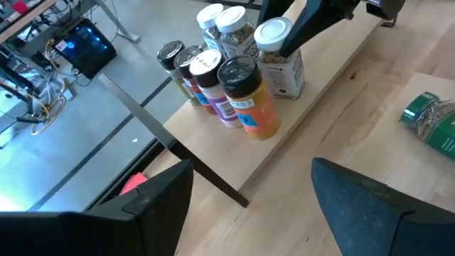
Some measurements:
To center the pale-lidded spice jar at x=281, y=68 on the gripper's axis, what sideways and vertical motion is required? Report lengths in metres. Go 0.054 m right and 0.030 m up.
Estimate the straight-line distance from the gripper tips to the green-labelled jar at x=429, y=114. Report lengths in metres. The green-labelled jar at x=429, y=114 is 0.264 m away.
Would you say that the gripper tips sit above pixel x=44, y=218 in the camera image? Yes.
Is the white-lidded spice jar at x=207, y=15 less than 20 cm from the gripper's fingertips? No
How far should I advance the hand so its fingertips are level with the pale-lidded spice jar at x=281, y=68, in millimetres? It's 195 mm.
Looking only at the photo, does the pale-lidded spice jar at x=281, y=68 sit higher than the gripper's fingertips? Yes.
